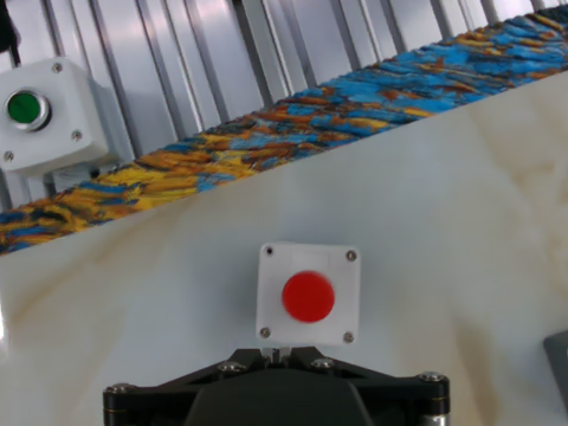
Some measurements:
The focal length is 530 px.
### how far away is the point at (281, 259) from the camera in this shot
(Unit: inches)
About 14.9 inches.

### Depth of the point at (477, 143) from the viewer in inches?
About 17.6 inches.

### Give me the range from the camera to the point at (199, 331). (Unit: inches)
About 17.5 inches.

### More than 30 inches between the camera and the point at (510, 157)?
No.

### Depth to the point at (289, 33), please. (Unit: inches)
About 18.2 inches.

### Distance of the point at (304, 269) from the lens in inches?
About 14.8 inches.

